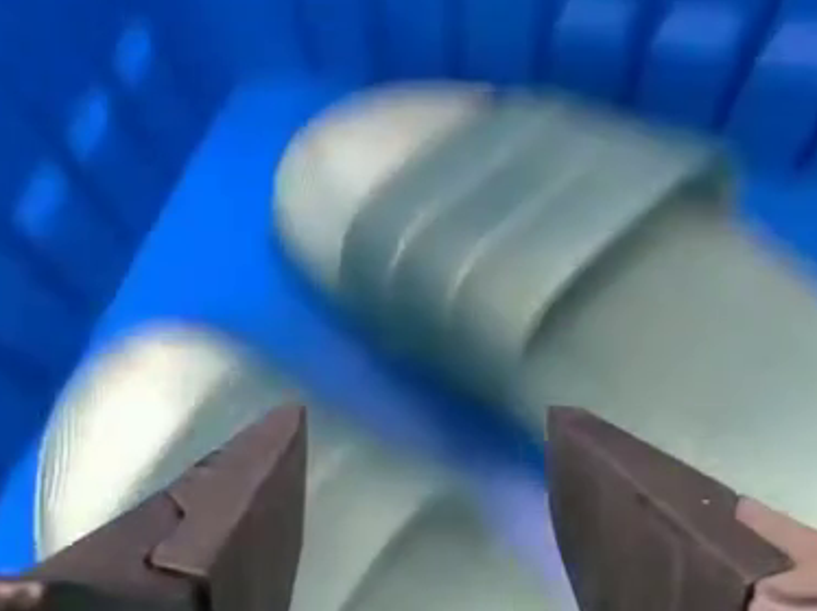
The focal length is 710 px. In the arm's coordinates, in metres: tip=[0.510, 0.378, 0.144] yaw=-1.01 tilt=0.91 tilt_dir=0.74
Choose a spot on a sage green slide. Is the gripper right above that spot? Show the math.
Sage green slide: pixel (507, 221)
Spot straight below the gripper: (492, 558)
Error right in the picture ≈ 0.014 m
Error up in the picture ≈ 0.082 m
Picture right, in the arm's axes = (cos(yaw), sin(yaw)) = (cos(-1.01), sin(-1.01)) = (0.532, -0.847)
Picture up, in the arm's axes = (-sin(yaw), cos(yaw)) = (0.847, 0.532)
Move = error right × picture right + error up × picture up = 0.014 × (0.532, -0.847) + 0.082 × (0.847, 0.532) = (0.077, 0.032) m
New position = tip + move = (0.510, 0.378) + (0.077, 0.032) = (0.587, 0.410) m
Distance to move = √(0.077² + 0.032²) = 0.083 m
Lined up (within 0.02 m)? 0.083 ≥ 0.02, so no
